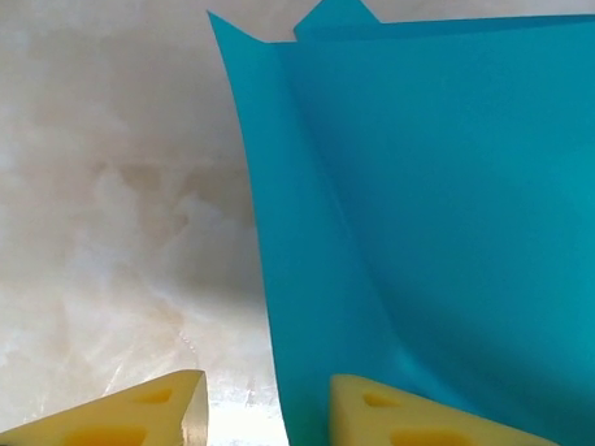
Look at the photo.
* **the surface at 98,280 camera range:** 13.0 centimetres.
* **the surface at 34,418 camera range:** 13.5 centimetres.
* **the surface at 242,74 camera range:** 12.5 centimetres.
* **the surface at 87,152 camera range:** 12.6 centimetres.
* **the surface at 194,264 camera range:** 13.1 centimetres.
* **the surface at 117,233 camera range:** 12.9 centimetres.
